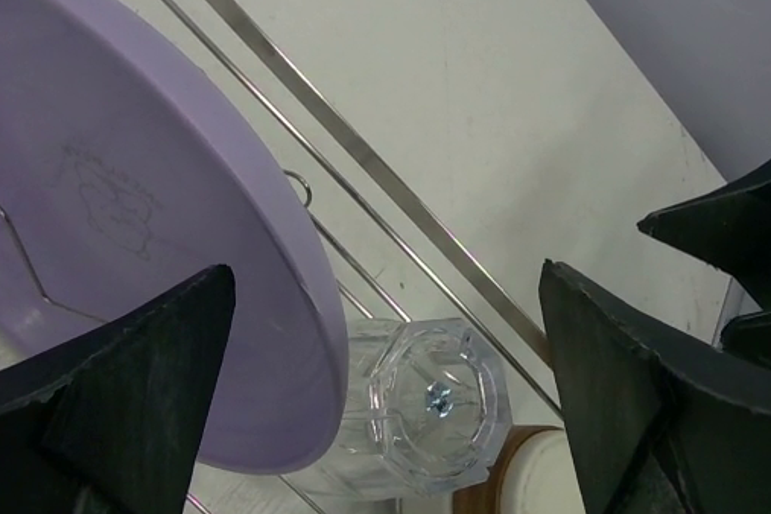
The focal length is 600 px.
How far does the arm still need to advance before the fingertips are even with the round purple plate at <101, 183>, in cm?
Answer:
About 4.1 centimetres along the axis.
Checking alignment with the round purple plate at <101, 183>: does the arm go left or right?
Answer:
I'm going with left.
